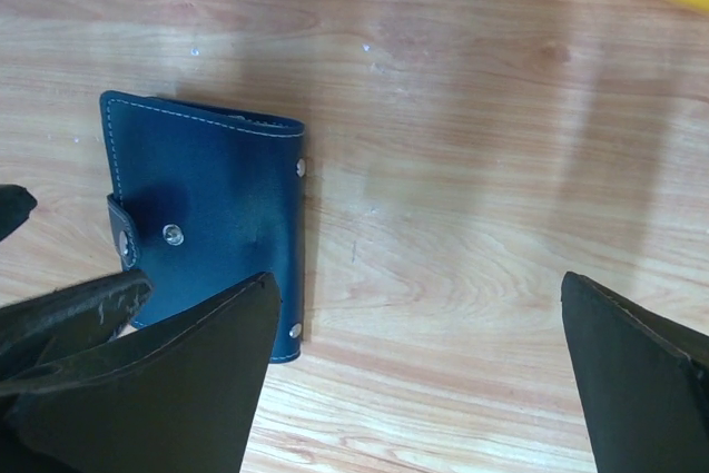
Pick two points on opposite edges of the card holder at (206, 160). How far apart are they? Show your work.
True span ≈ 8.0 cm
Edges: (111, 226), (302, 227)
Apparent span = √((302 − 111)² + (227 − 226)²) = 191 px
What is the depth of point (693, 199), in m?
0.158
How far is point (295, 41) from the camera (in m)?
0.170
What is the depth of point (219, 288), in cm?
20.0
